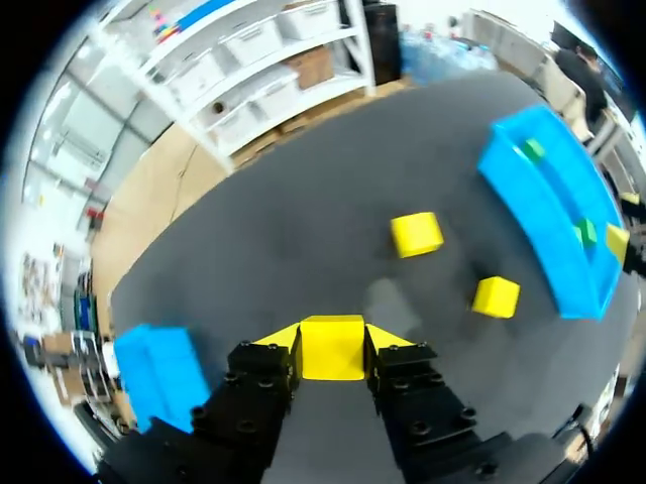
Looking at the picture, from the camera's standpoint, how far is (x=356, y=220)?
0.216 meters

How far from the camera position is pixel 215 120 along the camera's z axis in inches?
35.84

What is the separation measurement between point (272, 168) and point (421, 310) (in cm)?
24.0

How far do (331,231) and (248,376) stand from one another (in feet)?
0.550

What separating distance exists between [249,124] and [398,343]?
135.3 cm

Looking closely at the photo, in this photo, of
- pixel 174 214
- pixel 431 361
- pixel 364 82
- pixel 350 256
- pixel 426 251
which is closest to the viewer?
pixel 431 361

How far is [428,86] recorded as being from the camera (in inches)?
9.90

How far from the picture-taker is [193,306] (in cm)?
23.0

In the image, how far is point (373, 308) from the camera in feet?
0.624

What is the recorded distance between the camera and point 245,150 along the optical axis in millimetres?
1228

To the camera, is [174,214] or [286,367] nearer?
[286,367]

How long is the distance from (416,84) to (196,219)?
175.8cm

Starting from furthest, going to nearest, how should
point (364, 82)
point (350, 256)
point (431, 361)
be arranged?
1. point (364, 82)
2. point (350, 256)
3. point (431, 361)

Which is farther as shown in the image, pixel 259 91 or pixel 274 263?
pixel 259 91

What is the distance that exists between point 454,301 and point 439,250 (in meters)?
0.053

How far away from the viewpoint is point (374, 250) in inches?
8.04

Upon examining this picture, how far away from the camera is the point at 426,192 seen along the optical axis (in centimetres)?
20.8

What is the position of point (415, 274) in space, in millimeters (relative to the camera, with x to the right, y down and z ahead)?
(78, 27, 190)

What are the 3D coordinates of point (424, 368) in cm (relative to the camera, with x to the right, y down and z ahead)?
(3.7, 4.9, 6.9)

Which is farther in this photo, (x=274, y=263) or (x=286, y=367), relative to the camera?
(x=274, y=263)

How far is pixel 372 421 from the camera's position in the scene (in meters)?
0.157

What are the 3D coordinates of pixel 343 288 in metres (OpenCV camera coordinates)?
(0.010, 0.040, 0.201)

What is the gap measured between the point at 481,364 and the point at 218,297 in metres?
0.303
